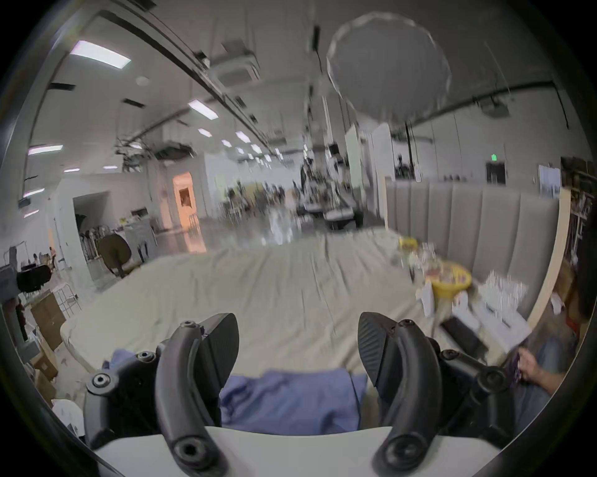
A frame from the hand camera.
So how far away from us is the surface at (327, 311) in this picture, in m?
It's about 0.509 m away.
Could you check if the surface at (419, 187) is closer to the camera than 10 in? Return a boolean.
False
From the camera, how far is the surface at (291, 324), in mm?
Roughly 470 mm.
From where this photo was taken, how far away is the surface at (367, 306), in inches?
The surface at (367, 306) sits about 19.5 in away.
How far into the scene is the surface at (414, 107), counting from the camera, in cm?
Somewhere near 82.2 cm.
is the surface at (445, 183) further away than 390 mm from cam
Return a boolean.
True
